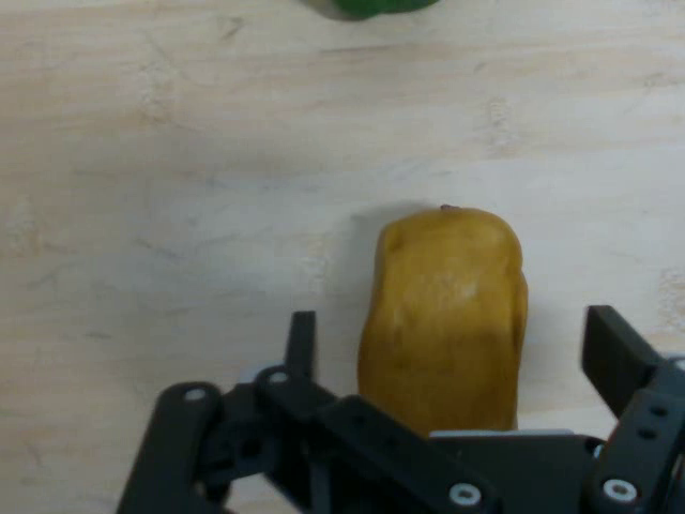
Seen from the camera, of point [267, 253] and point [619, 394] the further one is point [267, 253].
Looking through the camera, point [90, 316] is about 24.5 cm away.
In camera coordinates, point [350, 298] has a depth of 24.7 cm.
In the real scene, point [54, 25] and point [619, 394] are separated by 24.2 cm, point to point.
